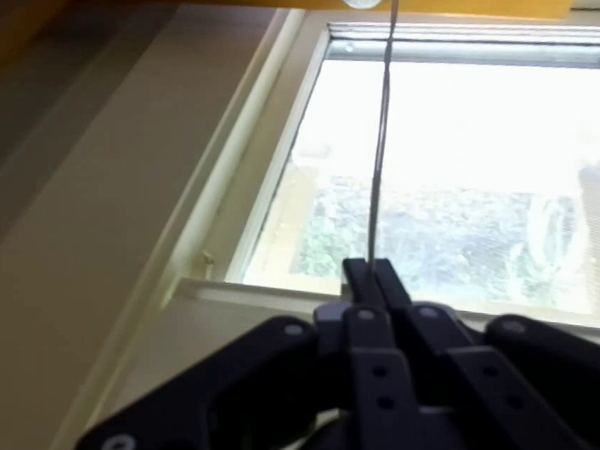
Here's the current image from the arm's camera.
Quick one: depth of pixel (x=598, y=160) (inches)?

25.1 in

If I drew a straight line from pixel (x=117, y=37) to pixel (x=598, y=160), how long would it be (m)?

0.636 m

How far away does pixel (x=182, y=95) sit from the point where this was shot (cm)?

58.4 cm

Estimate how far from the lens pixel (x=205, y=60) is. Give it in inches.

24.7 in

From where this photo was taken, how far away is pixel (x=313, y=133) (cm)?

65.7 cm

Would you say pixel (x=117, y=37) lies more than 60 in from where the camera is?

no

